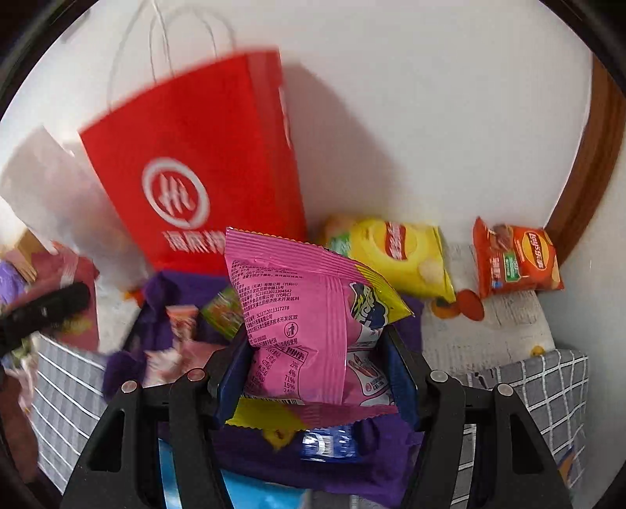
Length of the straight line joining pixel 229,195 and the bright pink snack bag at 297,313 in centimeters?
15.3 cm.
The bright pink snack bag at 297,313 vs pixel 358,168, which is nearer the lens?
The bright pink snack bag at 297,313.
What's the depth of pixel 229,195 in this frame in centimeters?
20.0 cm.
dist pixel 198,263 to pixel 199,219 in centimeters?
7.7 cm.
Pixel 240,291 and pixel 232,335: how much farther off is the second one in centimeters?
13.2 cm.
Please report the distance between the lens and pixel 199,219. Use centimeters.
22.7 cm.
